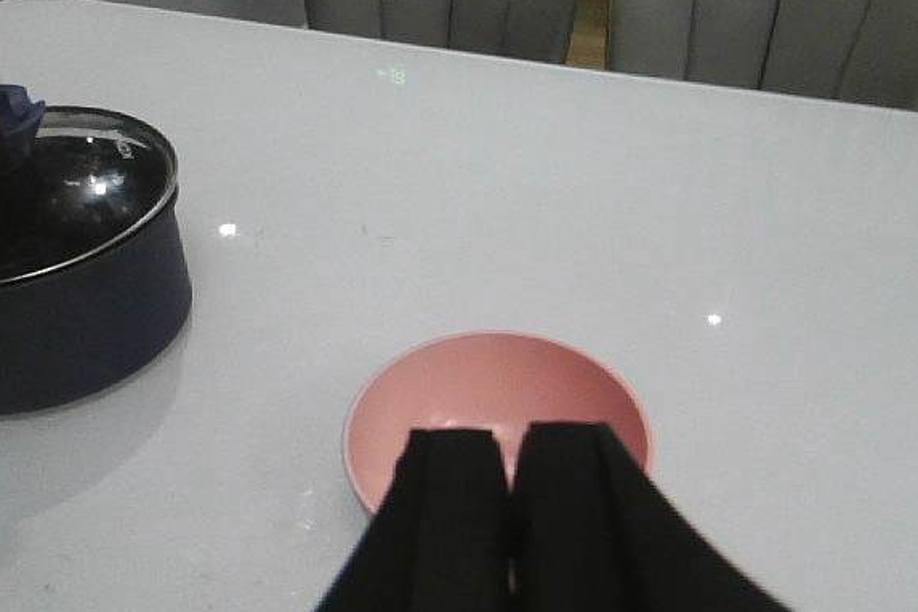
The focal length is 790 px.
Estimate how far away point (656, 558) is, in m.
0.081
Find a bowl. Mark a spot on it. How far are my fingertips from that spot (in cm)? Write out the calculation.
Where the fingertips would meet: at (512, 486), depth ≈ 11.7 cm
Bowl: at (499, 383), depth ≈ 40.5 cm
Ahead = object depth - fingertip depth = 40.5 - 11.7 = 28.8 cm
Right of the fingertips ≈ 0.1 cm
Down from the fingertips ≈ 2.6 cm
Distance = sqrt(ahead^2 + right^2 + down^2) = sqrt(28.8^2 + 0.1^2 + 2.6^2) = 28.9 cm
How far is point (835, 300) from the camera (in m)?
0.533
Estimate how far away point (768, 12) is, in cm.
119.1
